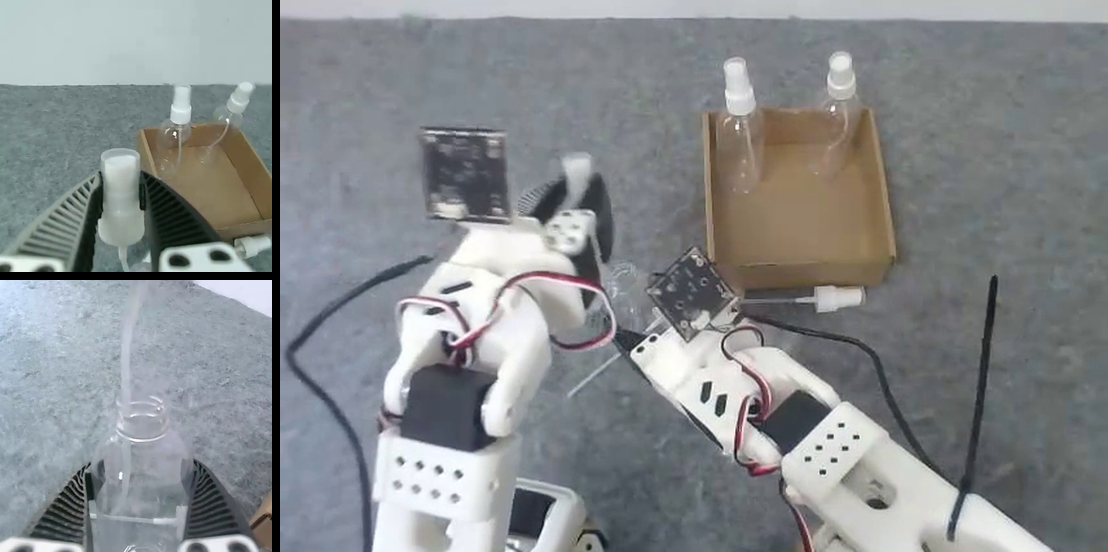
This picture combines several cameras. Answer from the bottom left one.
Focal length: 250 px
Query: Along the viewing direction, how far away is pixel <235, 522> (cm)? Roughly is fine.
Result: I'd estimate 8 cm.
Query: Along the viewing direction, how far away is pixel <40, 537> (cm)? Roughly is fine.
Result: I'd estimate 8 cm.
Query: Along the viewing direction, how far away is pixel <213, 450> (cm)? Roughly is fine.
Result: I'd estimate 23 cm.
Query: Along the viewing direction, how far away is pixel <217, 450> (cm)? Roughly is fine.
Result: I'd estimate 23 cm.
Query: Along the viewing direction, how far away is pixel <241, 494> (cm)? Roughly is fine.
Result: I'd estimate 21 cm.
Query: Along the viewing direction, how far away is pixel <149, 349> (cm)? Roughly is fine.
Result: I'd estimate 31 cm.
